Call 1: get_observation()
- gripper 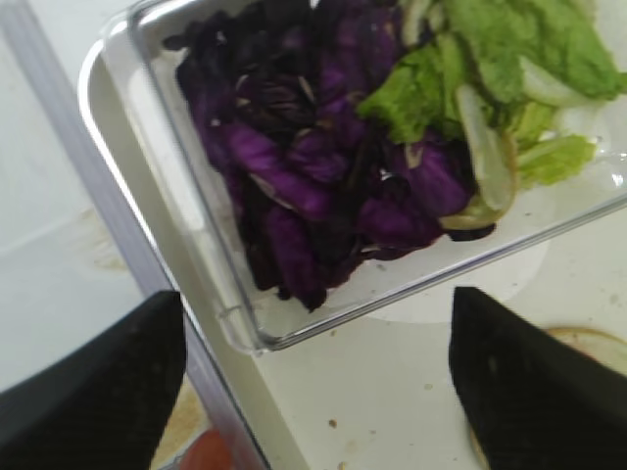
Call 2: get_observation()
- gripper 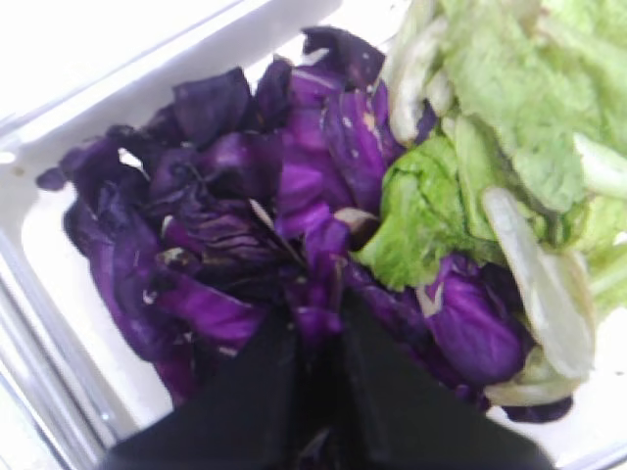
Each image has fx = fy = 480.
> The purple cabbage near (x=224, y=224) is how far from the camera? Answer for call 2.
12.7 cm
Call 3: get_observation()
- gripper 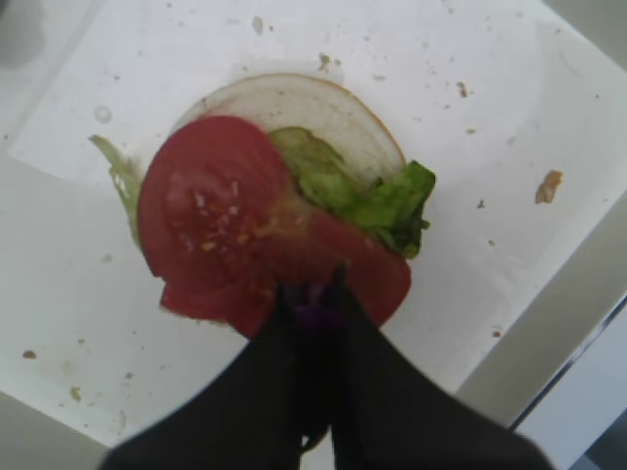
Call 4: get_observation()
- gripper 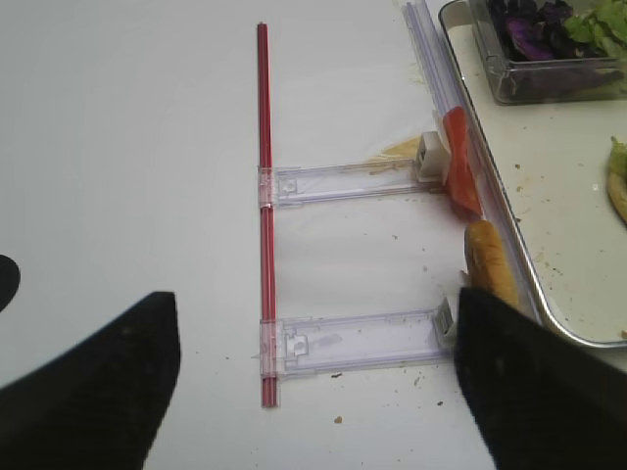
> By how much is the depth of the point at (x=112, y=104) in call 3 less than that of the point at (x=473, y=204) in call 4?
19.6 cm
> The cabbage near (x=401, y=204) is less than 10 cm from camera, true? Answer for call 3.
No
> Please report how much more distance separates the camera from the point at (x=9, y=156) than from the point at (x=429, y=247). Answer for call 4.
7.8 cm
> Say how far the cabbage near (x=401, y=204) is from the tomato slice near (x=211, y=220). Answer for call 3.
5.8 cm
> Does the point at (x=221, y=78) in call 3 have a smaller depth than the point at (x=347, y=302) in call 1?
Yes
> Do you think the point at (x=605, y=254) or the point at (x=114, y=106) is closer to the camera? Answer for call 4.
The point at (x=605, y=254)
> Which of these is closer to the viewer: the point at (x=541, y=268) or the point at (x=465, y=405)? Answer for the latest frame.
The point at (x=465, y=405)
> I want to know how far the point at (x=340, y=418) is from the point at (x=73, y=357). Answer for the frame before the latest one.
13.9 cm
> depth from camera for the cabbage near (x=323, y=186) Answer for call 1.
19.2 cm
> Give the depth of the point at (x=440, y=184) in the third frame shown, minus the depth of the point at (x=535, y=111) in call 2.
5.0 cm
